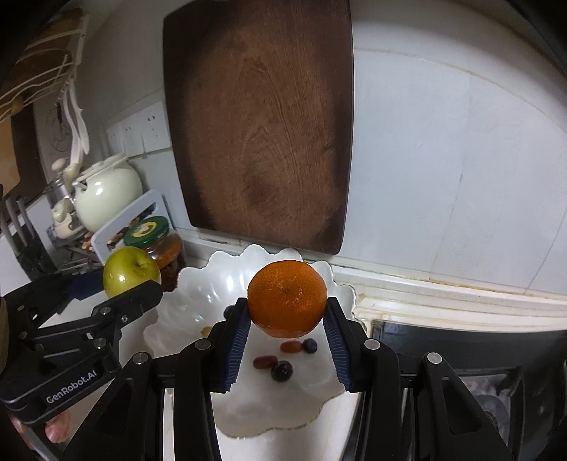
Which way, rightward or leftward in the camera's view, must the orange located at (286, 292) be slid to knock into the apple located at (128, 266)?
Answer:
leftward
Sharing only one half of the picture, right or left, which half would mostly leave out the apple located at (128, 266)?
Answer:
right
